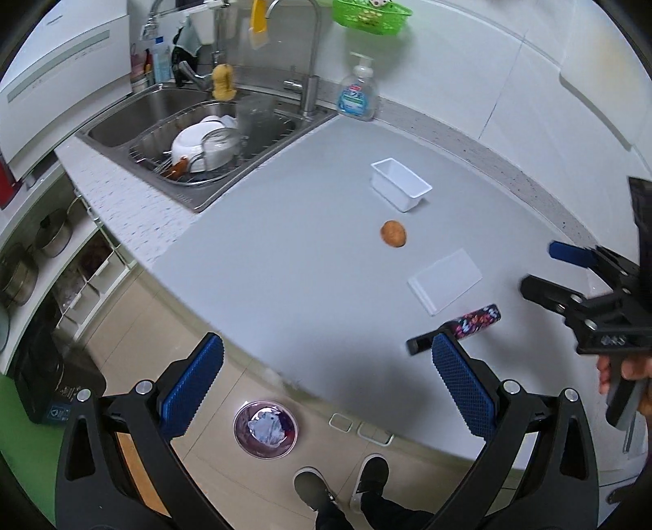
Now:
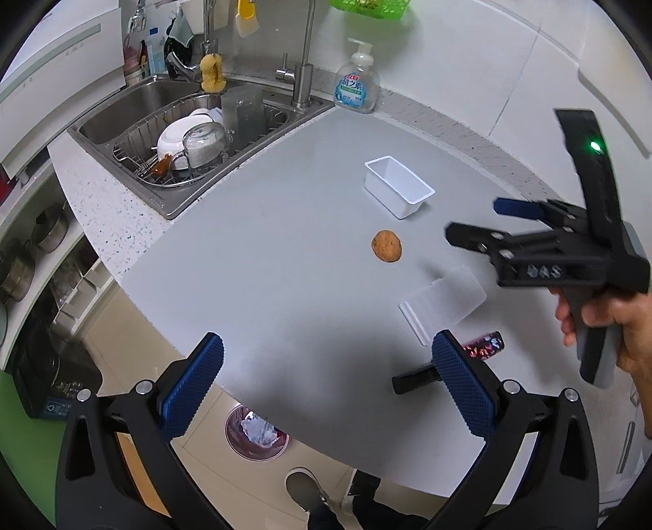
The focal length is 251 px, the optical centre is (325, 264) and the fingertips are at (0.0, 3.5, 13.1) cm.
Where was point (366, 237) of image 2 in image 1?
[374, 227]
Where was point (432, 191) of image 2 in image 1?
[429, 187]
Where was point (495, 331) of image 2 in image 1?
[492, 304]
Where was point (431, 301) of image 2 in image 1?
[435, 278]
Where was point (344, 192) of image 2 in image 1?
[353, 190]
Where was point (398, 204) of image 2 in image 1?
[402, 199]
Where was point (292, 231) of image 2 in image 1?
[310, 222]
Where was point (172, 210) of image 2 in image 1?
[199, 204]
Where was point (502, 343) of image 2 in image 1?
[499, 313]
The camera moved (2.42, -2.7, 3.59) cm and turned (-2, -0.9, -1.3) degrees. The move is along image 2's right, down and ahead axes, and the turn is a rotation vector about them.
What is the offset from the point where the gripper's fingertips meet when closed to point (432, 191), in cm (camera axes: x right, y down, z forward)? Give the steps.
In image 1: (429, 187)
Lens distortion: too large to triangulate
Depth by eye ~ 27.5 cm
Right of the camera ~ 13.0 cm
Down from the camera ~ -8.9 cm
From the fingertips = (right, down, depth) - fingertips = (13.0, -8.9, 27.5) - (0.0, 3.5, 13.1) = (13.0, -12.4, 14.4) cm
Between the fingers? no
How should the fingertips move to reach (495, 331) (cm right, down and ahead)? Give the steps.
In image 1: (492, 304)
Lens distortion: too large to triangulate
Depth by eye ~ 20.9 cm
Right of the camera ~ 17.6 cm
Down from the camera ~ 7.0 cm
From the fingertips = (right, down, depth) - fingertips = (17.6, 7.0, 20.9) - (0.0, 3.5, 13.1) = (17.6, 3.5, 7.8) cm
Between the fingers? no
